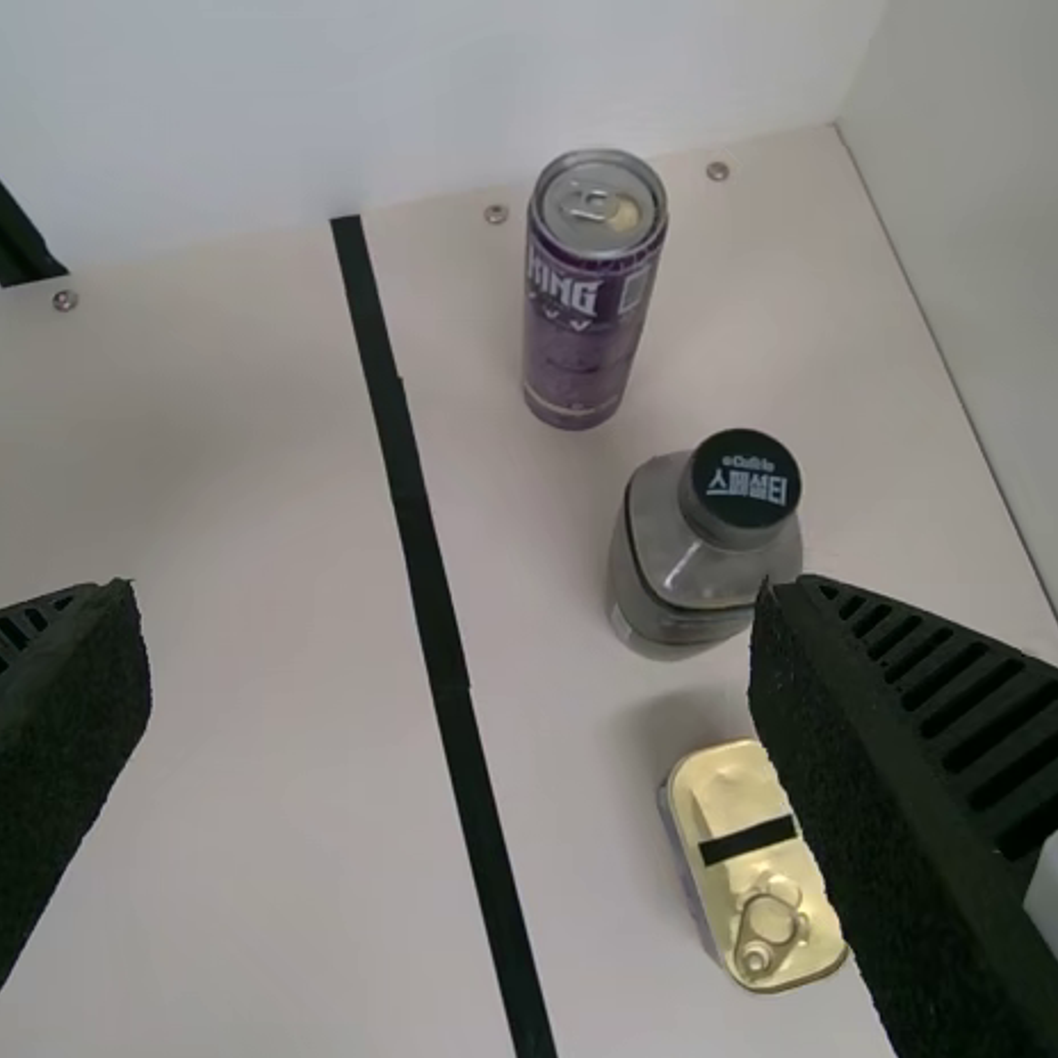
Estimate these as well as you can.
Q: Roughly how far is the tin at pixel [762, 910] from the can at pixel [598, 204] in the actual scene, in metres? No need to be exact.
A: 0.30
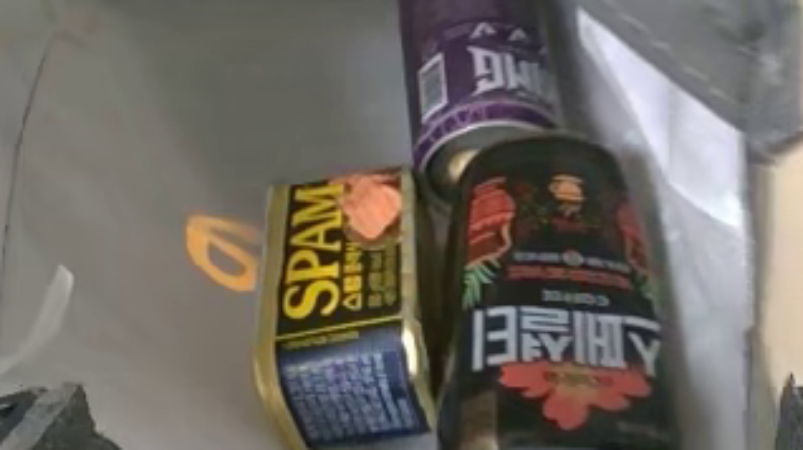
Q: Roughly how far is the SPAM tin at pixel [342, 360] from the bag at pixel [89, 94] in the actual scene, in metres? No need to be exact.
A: 0.20
